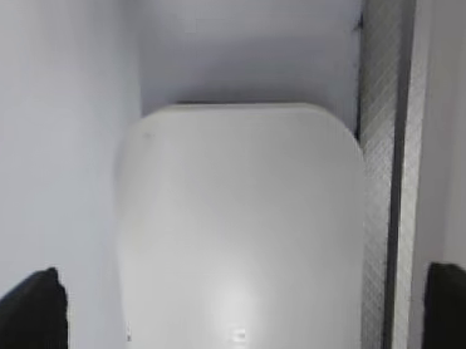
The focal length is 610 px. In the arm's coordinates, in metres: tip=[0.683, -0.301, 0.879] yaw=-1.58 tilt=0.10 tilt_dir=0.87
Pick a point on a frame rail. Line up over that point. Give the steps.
Frame rail: at (390, 152)
Where the gripper would land: (254, 193)
Offset right in the picture ≈ 0.037 m
Offset up in the picture ≈ 0.012 m
Picture right, in the arm's axes = (cos(yaw), sin(yaw)) = (cos(-1.58), sin(-1.58)) = (-0.009, -1.000)
Picture up, in the arm's axes = (-sin(yaw), cos(yaw)) = (1.000, -0.009)
Move = offset right × picture right + offset up × picture up = 0.037 × (-0.009, -1.000) + 0.012 × (1.000, -0.009) = (0.012, -0.037) m
Goal = tip + move = (0.683, -0.301) + (0.012, -0.037) = (0.695, -0.338) m
Length of the move = √(0.012² + (-0.037)²) = 0.039 m
Lined up before the move (within 0.02 m)? 0.039 ≥ 0.02, so no
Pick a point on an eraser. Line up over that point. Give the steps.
Eraser: at (239, 313)
Where the gripper would land: (254, 193)
Offset right in the picture ≈ -0.005 m
Offset up in the picture ≈ -0.040 m
Picture right, in the arm's axes = (cos(yaw), sin(yaw)) = (cos(-1.58), sin(-1.58)) = (-0.009, -1.000)
Picture up, in the arm's axes = (-sin(yaw), cos(yaw)) = (1.000, -0.009)
Move = offset right × picture right + offset up × picture up = -0.005 × (-0.009, -1.000) + (-0.040) × (1.000, -0.009) = (-0.040, 0.005) m
Goal = tip + move = (0.683, -0.301) + (-0.040, 0.005) = (0.643, -0.296) m
Length of the move = √((-0.040)² + 0.005²) = 0.040 m
Lined up before the move (within 0.02 m)? 0.040 ≥ 0.02, so no
